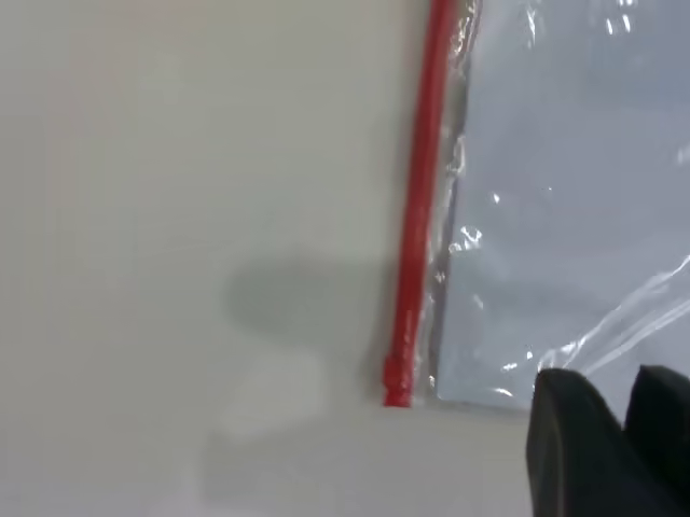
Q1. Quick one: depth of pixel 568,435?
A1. Approx. 4.0 in

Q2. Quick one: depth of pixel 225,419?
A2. Approx. 9.9 in

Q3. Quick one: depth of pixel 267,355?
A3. Approx. 9.9 in

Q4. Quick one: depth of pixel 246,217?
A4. Approx. 10.0 in

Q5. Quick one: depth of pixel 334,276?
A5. Approx. 9.9 in

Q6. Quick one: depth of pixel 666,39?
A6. Approx. 10.1 in

